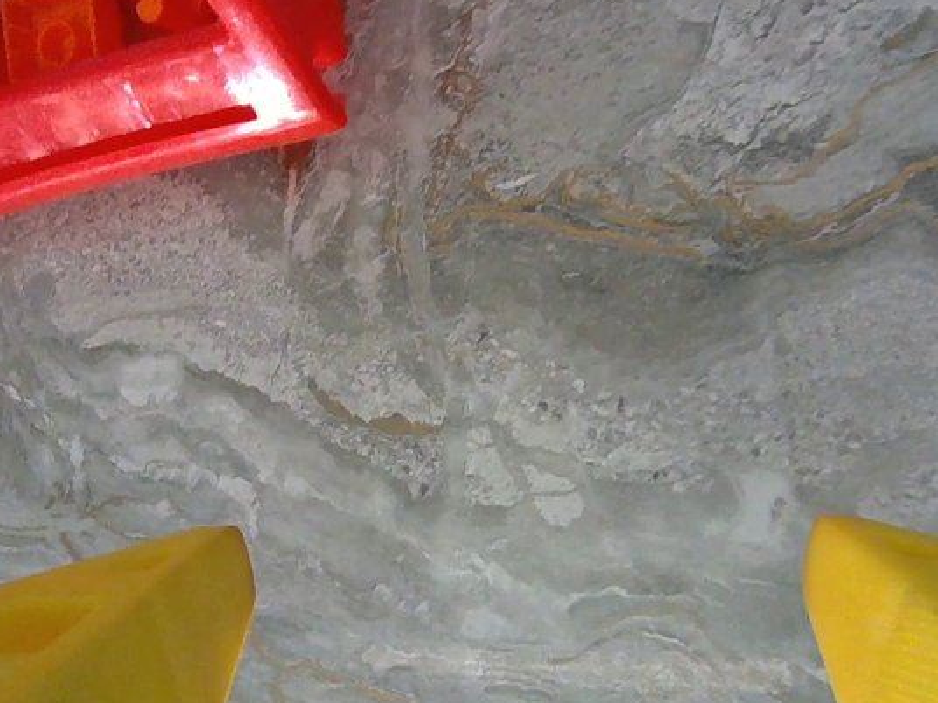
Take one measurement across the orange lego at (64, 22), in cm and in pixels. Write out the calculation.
Physical span ~ 3.2 cm
Edges: (6, 39), (117, 7)
Span in the image = sqrt((117 - 6)**2 + (39 - 7)**2) = 116 px
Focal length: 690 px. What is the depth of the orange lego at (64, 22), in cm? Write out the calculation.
Distance = focal length * physical span / span in the image = 690 * 3.2 / 116 = 19.0 cm
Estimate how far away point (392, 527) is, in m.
0.176
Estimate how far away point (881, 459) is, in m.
0.142
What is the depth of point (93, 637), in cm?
6.3
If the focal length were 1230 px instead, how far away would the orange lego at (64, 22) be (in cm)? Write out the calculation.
Distance = focal length * physical span / span in the image = 1230 * 3.2 / 116 = 33.9 cm
